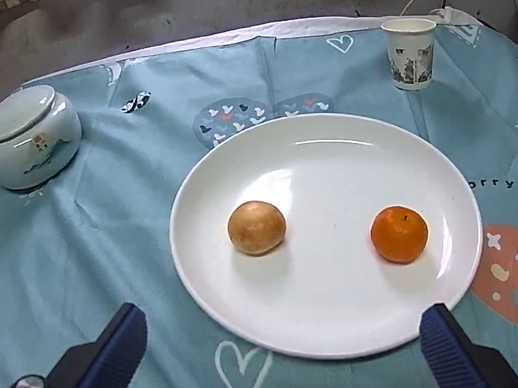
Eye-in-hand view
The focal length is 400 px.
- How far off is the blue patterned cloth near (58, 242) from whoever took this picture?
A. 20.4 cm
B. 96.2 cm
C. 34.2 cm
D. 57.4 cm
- C
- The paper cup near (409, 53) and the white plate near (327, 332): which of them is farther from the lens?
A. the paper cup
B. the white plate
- A
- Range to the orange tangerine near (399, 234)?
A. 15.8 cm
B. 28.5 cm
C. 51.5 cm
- B
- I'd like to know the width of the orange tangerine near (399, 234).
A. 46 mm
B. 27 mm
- A
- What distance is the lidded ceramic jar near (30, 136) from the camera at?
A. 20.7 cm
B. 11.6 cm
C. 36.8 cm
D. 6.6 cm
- C
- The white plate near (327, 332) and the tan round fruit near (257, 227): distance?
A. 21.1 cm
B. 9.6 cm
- B
